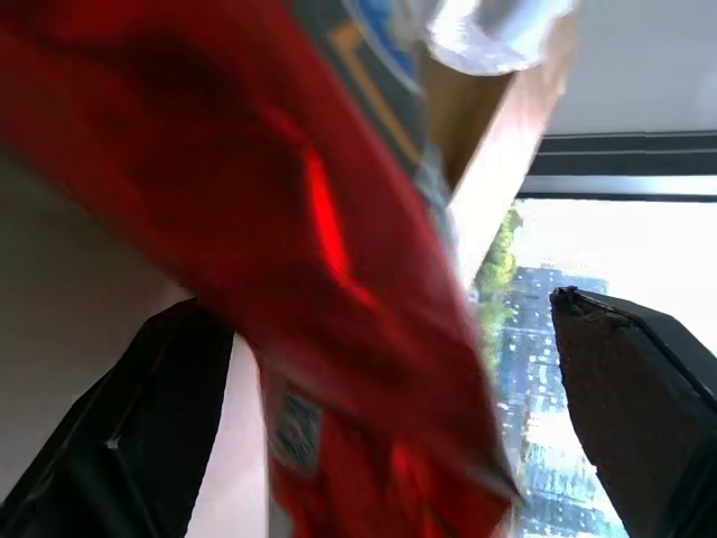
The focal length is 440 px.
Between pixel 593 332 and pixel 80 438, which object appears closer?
pixel 80 438

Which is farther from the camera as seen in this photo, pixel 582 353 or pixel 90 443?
pixel 582 353

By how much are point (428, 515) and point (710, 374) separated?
5.1 cm

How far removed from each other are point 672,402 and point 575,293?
3.6 cm

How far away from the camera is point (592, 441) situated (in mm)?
84

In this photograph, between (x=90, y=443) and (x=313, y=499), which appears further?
(x=313, y=499)

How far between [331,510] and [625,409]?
6.0 cm

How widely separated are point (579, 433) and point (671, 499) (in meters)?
0.025

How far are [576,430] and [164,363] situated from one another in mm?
81

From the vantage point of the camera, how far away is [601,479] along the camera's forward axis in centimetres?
8.0

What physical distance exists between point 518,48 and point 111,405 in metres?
0.253

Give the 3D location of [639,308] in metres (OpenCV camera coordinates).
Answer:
(0.052, 0.007, 0.079)

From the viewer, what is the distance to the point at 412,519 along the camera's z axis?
8.2 cm

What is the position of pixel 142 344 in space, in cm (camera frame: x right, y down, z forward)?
(-3.4, 1.2, 7.1)

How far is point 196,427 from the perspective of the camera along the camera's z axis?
77 millimetres

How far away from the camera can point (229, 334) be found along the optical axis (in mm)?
87

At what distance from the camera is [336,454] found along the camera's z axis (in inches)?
3.43

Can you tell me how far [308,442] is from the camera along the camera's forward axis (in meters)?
0.090

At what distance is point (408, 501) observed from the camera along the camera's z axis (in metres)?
0.081

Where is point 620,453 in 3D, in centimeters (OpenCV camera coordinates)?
(4.6, 3.2, 7.5)

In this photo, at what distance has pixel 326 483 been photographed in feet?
0.298
